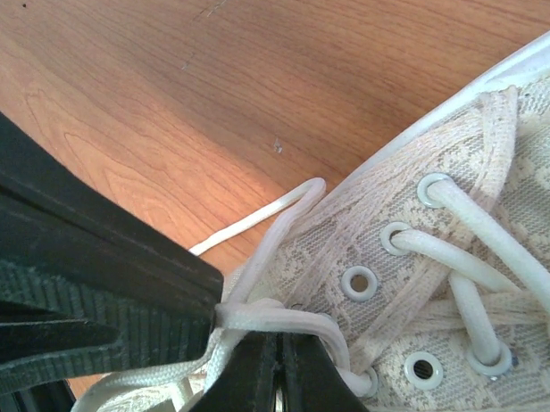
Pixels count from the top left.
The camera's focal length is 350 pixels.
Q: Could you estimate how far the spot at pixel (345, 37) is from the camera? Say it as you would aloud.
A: Sixteen centimetres.
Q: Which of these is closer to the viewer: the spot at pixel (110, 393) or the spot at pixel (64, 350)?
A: The spot at pixel (64, 350).
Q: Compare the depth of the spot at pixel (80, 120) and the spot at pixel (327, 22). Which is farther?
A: The spot at pixel (80, 120).
